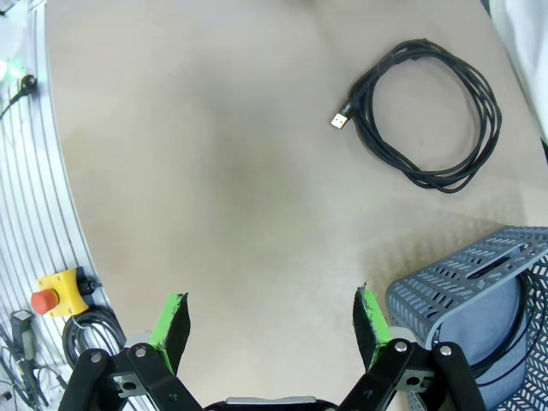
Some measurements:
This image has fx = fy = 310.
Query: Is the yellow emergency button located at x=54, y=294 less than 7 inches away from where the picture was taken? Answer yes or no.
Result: no
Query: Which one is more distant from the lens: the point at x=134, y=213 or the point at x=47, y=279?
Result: The farther one is the point at x=47, y=279.
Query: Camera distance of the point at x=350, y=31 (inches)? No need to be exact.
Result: 12 inches.
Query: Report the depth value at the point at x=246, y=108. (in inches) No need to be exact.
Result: The depth is 12 inches.
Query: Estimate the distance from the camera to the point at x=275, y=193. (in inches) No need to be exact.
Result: About 12 inches from the camera.
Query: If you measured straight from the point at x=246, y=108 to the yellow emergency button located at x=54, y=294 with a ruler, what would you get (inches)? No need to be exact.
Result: Best guess: 16 inches.
